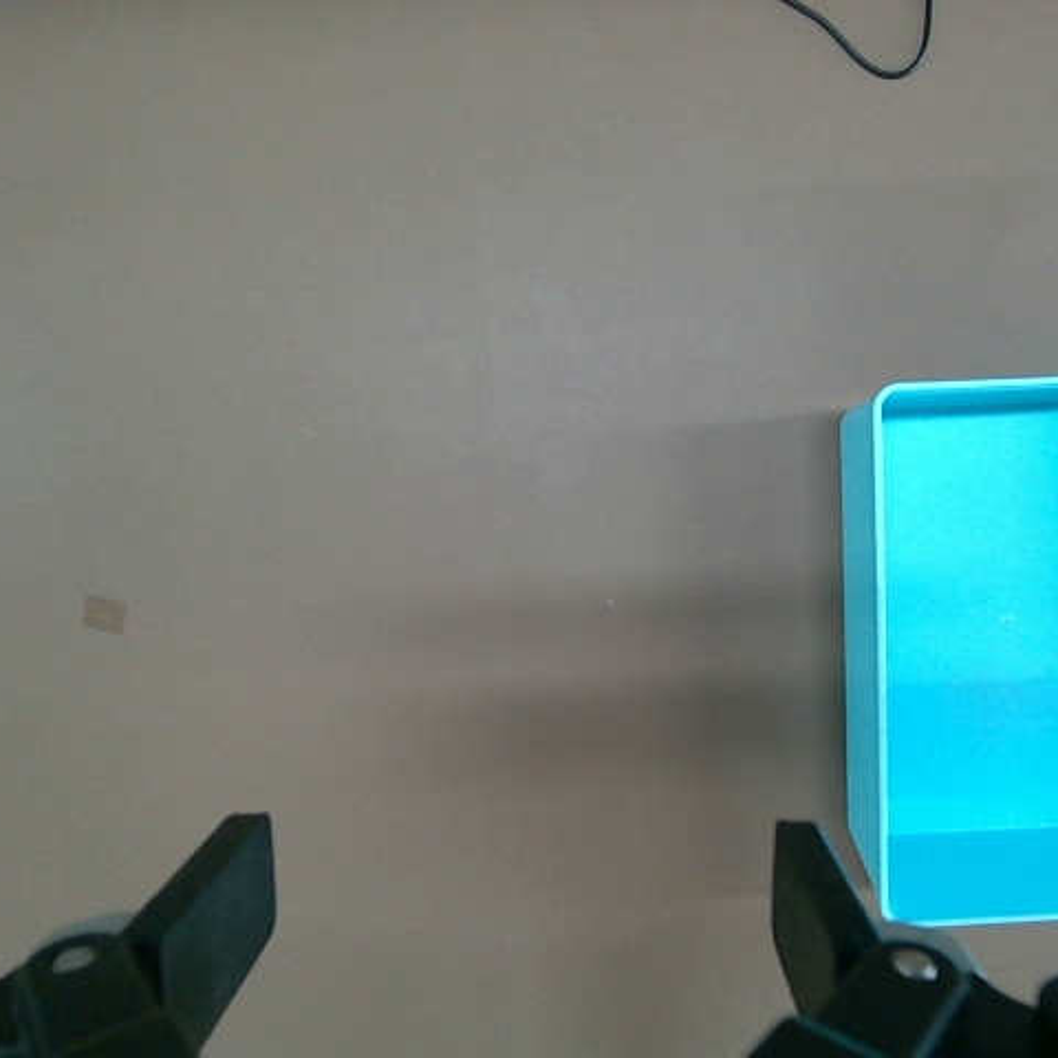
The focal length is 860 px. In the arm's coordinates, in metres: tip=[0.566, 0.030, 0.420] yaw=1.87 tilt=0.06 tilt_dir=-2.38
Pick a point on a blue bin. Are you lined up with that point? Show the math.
Blue bin: pixel (858, 664)
Where the gripper would land: (582, 581)
Gap right in the image ≈ 0.178 m
Gap up in the image ≈ -0.051 m
Image right, in the arm's axes = (cos(yaw), sin(yaw)) = (cos(1.87), sin(1.87)) = (-0.295, 0.956)
Image up, in the arm's axes = (-sin(yaw), cos(yaw)) = (-0.956, -0.295)
Move = gap right × image right + gap up × image up = 0.178 × (-0.295, 0.956) + (-0.051) × (-0.956, -0.295) = (-0.004, 0.185) m
Goal = tip + move = (0.566, 0.030) + (-0.004, 0.185) = (0.562, 0.215) m
Length of the move = √((-0.004)² + 0.185²) = 0.185 m
Lined up (within 0.02 m)? 0.185 ≥ 0.02, so no
